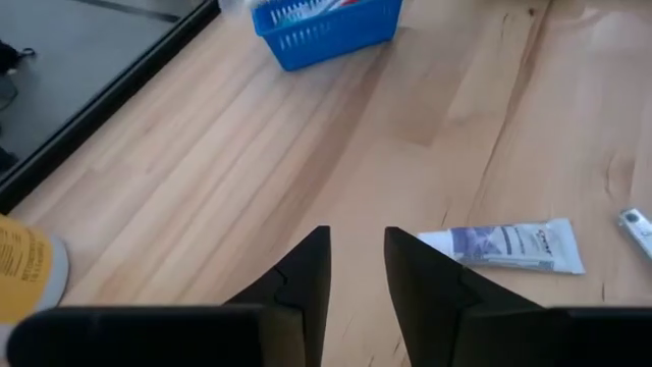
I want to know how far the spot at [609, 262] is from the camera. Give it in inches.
8.1 inches
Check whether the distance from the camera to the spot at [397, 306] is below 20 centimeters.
yes
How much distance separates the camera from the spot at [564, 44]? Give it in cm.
31.1 centimeters
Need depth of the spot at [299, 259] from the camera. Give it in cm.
8.0 centimeters
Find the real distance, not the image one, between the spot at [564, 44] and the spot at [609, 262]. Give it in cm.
21.7 centimeters
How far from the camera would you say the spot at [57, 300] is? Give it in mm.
254 millimeters
